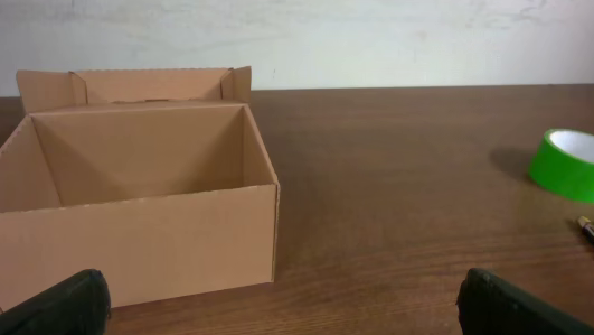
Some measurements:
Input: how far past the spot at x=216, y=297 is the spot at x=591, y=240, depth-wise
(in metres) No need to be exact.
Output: 0.09 meters
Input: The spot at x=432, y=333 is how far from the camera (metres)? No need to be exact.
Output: 0.28 meters
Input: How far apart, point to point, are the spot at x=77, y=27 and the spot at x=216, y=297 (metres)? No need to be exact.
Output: 0.46 meters
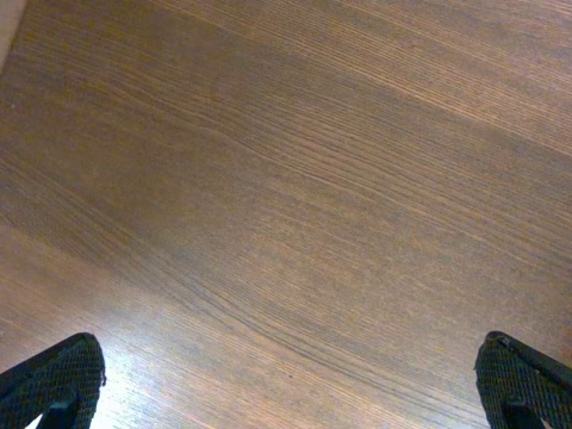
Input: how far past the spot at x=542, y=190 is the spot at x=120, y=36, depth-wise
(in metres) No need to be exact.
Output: 0.07 meters
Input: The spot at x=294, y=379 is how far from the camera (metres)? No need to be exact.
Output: 0.37 meters
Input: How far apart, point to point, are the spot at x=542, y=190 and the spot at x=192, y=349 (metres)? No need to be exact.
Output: 0.36 meters
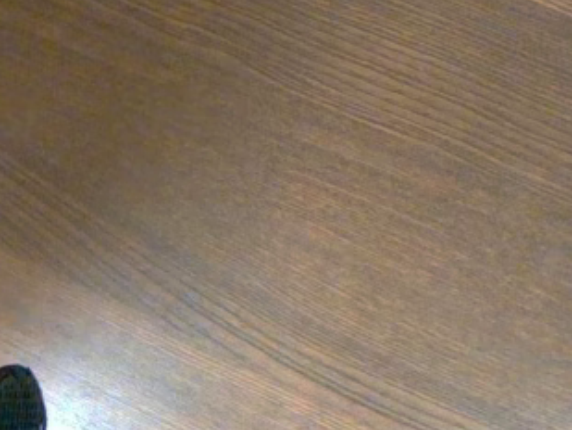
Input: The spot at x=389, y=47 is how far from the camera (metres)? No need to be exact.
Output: 0.36 meters
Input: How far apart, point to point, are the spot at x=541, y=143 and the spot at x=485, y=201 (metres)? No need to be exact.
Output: 0.05 meters
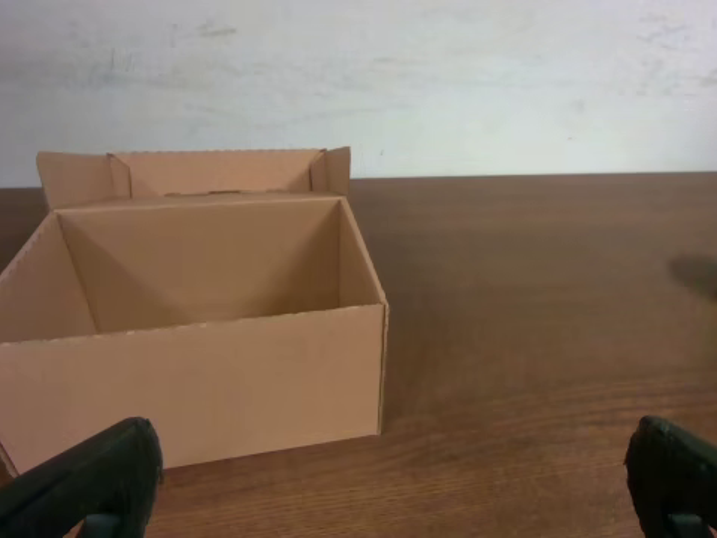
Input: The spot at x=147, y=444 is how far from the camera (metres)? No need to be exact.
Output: 0.09 meters
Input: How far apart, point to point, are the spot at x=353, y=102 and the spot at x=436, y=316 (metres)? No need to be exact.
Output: 0.31 meters
